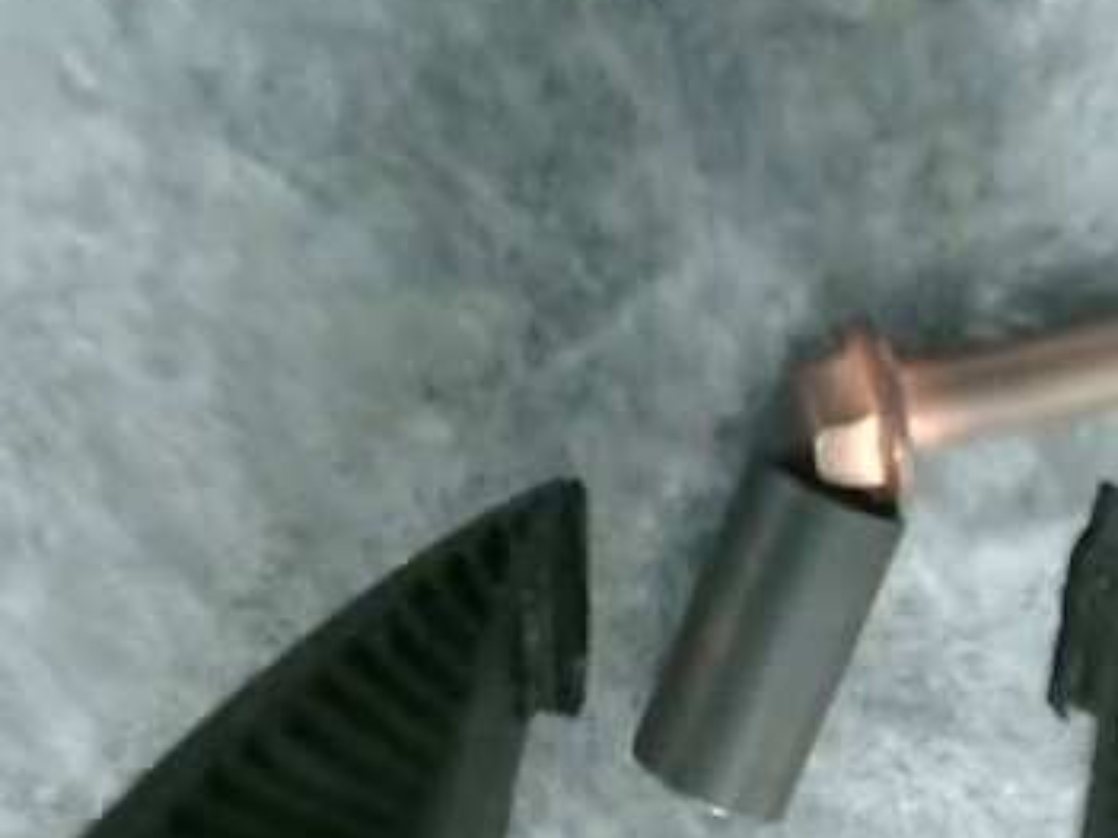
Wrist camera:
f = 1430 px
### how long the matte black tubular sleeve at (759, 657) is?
0.034 m

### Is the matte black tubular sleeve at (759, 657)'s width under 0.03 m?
yes

